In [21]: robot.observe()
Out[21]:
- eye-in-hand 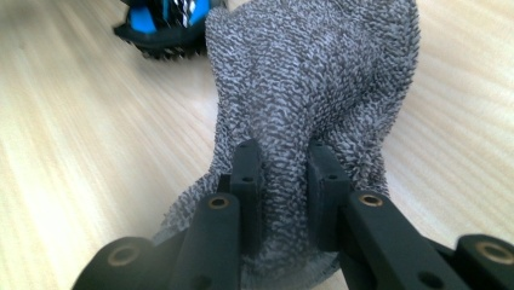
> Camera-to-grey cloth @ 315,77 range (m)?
about 0.080 m
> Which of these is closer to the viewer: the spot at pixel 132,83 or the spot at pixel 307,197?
the spot at pixel 307,197
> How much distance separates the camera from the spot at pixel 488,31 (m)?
about 0.162 m
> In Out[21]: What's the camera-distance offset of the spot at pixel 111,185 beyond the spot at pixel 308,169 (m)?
about 0.086 m
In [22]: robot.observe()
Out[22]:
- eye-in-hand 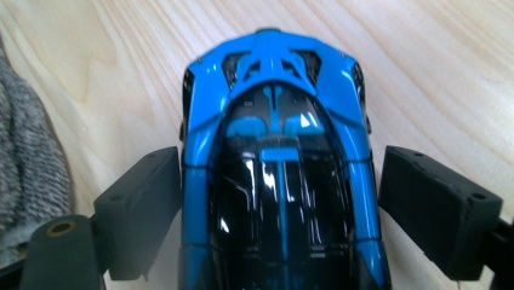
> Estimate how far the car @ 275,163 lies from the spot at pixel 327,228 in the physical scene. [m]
about 0.021 m
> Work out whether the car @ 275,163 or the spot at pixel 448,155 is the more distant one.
the spot at pixel 448,155
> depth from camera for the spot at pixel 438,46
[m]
about 0.126 m
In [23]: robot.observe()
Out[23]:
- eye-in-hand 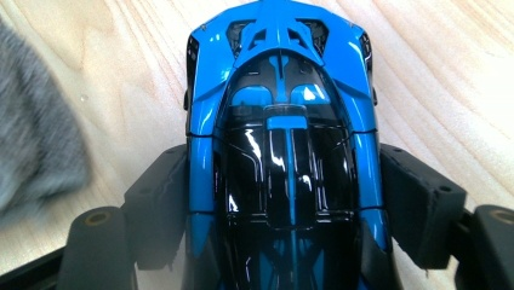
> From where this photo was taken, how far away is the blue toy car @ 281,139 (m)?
about 0.076 m
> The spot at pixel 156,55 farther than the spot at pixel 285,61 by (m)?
about 0.037 m
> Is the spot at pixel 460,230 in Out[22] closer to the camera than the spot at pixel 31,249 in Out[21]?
yes
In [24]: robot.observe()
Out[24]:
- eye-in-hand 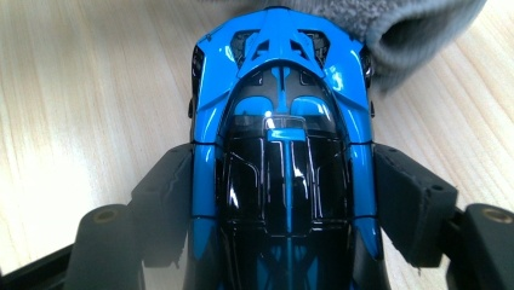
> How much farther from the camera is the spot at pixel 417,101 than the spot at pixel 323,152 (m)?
about 0.084 m
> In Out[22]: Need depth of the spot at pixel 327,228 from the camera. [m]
about 0.067 m
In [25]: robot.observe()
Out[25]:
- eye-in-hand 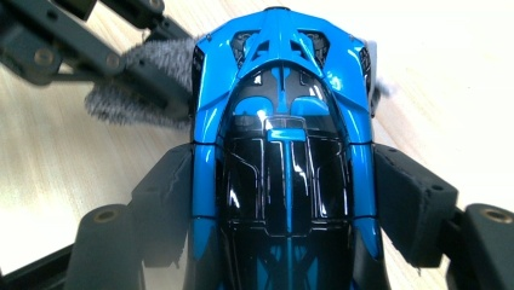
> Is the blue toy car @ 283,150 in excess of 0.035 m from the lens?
yes
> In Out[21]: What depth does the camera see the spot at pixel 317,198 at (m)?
about 0.070 m
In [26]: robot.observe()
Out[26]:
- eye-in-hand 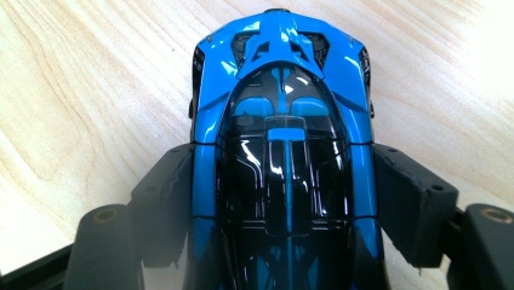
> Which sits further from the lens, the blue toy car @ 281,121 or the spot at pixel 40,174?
the spot at pixel 40,174
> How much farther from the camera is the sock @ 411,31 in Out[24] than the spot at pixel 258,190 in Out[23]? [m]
0.045 m
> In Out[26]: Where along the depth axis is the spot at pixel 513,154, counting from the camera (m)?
about 0.115 m
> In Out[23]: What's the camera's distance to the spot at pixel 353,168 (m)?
about 0.077 m
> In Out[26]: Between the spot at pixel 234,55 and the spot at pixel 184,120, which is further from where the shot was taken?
the spot at pixel 184,120
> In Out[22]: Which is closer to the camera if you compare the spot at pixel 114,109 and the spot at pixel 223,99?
the spot at pixel 223,99
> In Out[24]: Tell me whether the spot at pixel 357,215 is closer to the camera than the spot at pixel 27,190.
yes
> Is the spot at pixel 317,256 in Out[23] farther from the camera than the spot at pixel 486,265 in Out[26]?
yes
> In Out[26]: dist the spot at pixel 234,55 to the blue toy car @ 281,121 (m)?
about 0.028 m
